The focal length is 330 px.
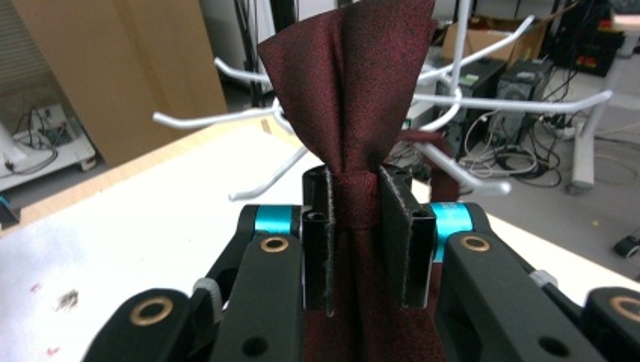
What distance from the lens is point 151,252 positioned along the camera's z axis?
376 mm

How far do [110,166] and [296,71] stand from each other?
2.045 metres

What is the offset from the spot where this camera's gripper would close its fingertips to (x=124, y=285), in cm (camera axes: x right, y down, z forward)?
(-21.3, 10.4, 23.0)

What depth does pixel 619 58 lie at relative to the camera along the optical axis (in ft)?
4.038

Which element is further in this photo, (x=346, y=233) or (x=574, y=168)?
(x=574, y=168)

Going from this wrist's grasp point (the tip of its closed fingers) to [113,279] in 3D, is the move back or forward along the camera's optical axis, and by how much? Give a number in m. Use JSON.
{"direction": "forward", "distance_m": 0.237}

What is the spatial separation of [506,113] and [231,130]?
131.1 centimetres

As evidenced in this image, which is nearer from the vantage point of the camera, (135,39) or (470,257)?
(470,257)

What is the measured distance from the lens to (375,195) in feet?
0.331

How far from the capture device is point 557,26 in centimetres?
197.3

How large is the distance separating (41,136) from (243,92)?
1242 millimetres

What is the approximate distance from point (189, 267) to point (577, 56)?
249.7 cm

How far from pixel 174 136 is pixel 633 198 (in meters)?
2.196

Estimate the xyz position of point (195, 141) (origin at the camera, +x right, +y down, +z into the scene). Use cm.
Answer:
(-22.6, -7.2, 59.8)

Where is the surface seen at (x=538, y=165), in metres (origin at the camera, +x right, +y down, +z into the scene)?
(0.955, -0.068, 1.424)

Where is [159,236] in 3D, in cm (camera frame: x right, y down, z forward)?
(-19.5, 6.8, 39.8)

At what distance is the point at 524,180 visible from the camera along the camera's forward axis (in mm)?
1373

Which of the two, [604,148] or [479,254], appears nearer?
[479,254]

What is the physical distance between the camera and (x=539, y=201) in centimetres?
126.5

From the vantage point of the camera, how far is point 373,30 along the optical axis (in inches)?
3.55

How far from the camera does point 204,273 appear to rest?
13.58 inches

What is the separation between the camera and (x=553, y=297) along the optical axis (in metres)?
0.063

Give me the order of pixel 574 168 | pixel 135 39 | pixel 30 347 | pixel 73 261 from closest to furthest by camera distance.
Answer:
pixel 30 347
pixel 73 261
pixel 574 168
pixel 135 39

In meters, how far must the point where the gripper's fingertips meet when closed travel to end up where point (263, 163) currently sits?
0.403

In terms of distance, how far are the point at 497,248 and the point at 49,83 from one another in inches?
110.27

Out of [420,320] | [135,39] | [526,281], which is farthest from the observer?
[135,39]

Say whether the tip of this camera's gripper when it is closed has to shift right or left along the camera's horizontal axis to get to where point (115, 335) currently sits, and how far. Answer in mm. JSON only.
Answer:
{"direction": "left", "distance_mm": 39}
